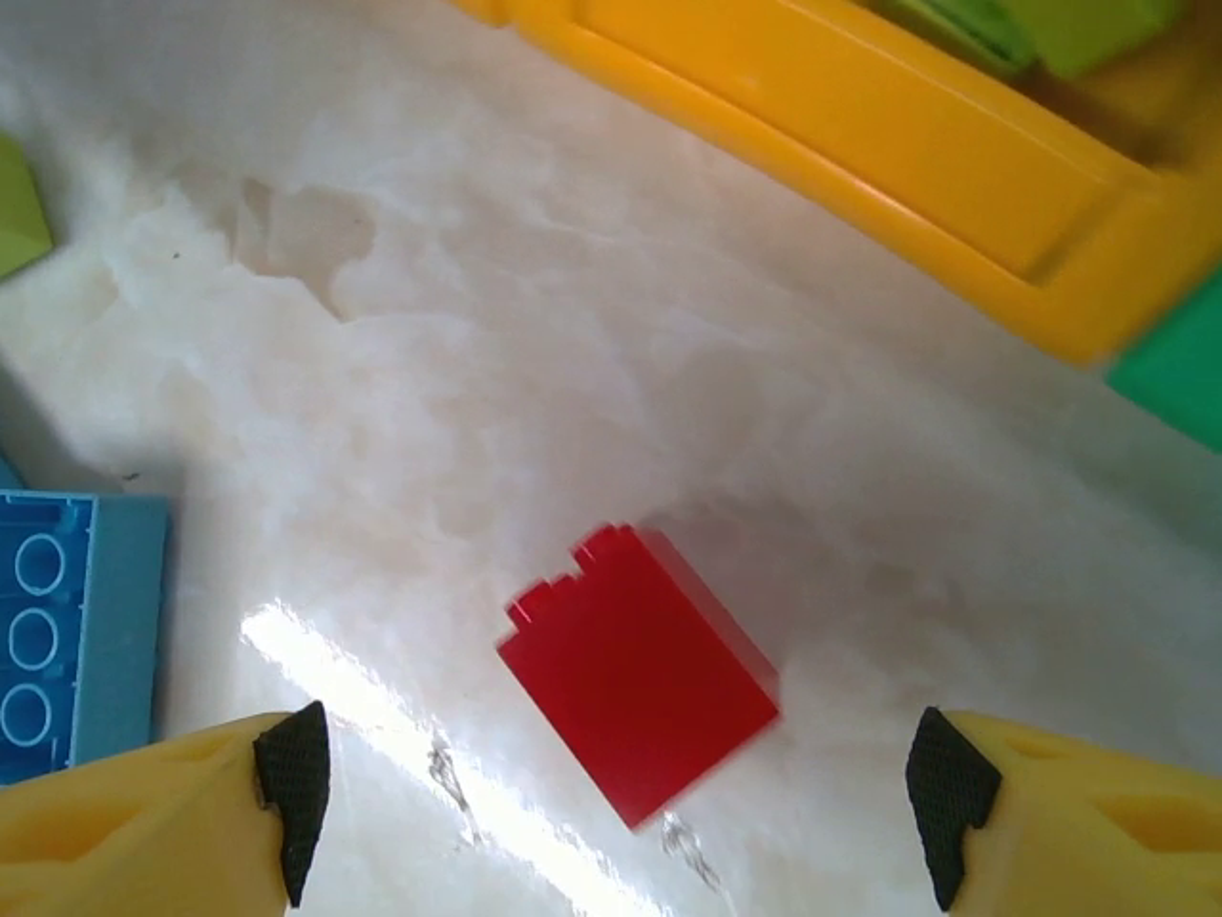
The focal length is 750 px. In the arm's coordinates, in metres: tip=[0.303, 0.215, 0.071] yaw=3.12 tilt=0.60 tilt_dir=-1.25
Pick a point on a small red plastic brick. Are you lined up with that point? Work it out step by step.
Small red plastic brick: pixel (640, 669)
Going straight down, the gripper lands at: (656, 701)
Offset right in the picture ≈ -0.002 m
Offset up in the picture ≈ 0.005 m
Picture right, in the arm's axes = (cos(yaw), sin(yaw)) = (cos(3.12), sin(3.12)) = (-1.000, 0.022)
Picture up, in the arm's axes = (-sin(yaw), cos(yaw)) = (-0.022, -1.000)
Move = offset right * picture right + offset up * picture up = -0.002 * (-1.000, 0.022) + 0.005 * (-0.022, -1.000) = (0.002, -0.005) m
Target = tip + move = (0.303, 0.215) + (0.002, -0.005) = (0.305, 0.210) m
Distance to move = sqrt(0.002^2 + (-0.005)^2) = 0.005 m
Lined up (within 0.02 m)? 0.005 < 0.02, so yes
